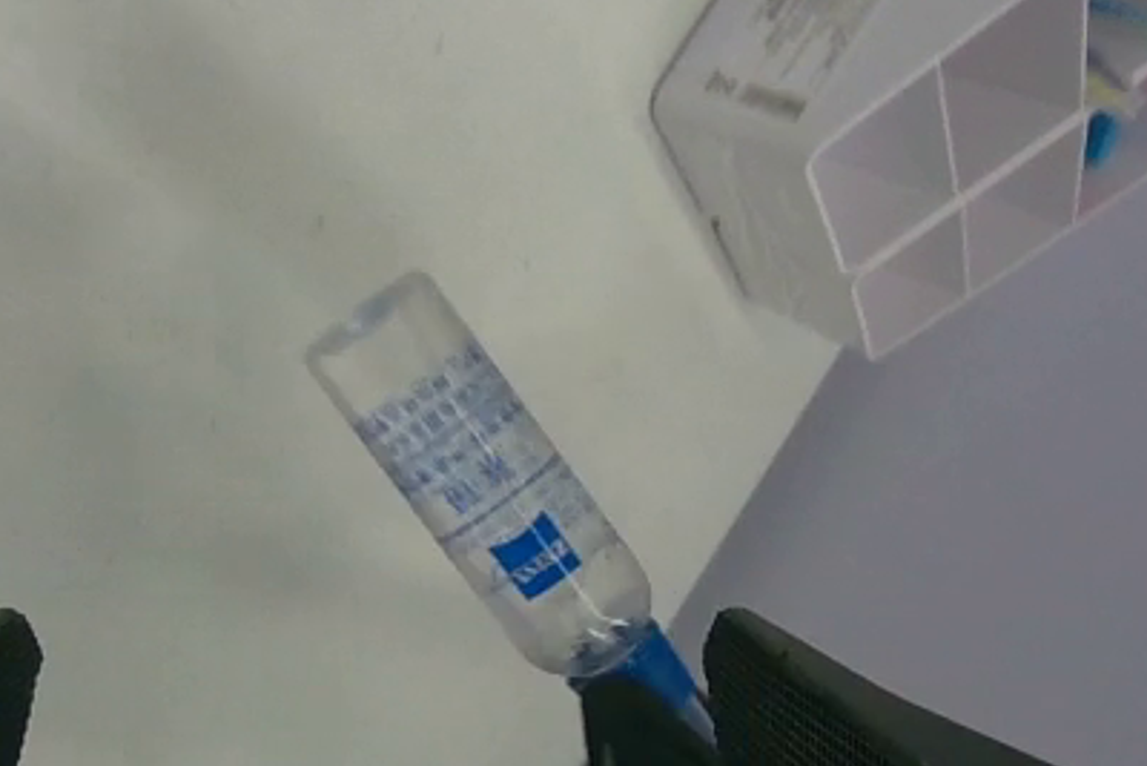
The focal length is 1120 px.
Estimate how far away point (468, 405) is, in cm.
21.7
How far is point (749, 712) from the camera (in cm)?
12.6
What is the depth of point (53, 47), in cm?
25.0
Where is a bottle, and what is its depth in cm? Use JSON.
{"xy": [440, 417], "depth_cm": 21.6}
